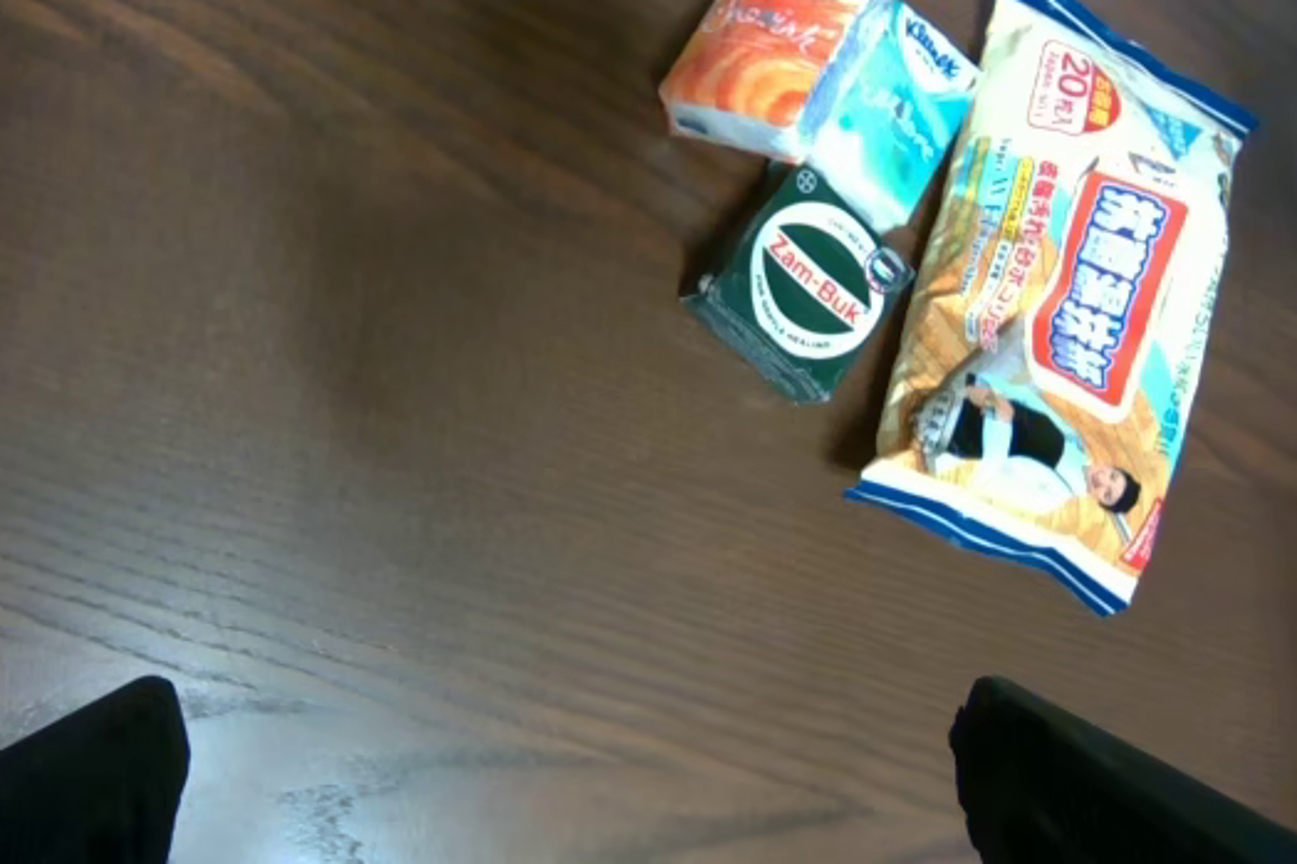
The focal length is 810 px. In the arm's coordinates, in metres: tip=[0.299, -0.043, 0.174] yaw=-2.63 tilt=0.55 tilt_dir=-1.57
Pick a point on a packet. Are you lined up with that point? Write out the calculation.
Packet: pixel (1065, 298)
Going straight down, the gripper lands at: (399, 548)
Offset right in the image ≈ 0.241 m
Offset up in the image ≈ 0.094 m
Image right, in the arm's axes = (cos(yaw), sin(yaw)) = (cos(-2.63), sin(-2.63)) = (-0.872, -0.490)
Image up, in the arm's axes = (-sin(yaw), cos(yaw)) = (0.490, -0.872)
Move = offset right × image right + offset up × image up = 0.241 × (-0.872, -0.490) + 0.094 × (0.490, -0.872) = (-0.164, -0.200) m
New position = tip + move = (0.299, -0.043) + (-0.164, -0.200) = (0.135, -0.243) m
Length of the move = √((-0.164)² + (-0.200)²) = 0.259 m
Lined up (within 0.02 m)? 0.259 ≥ 0.02, so no
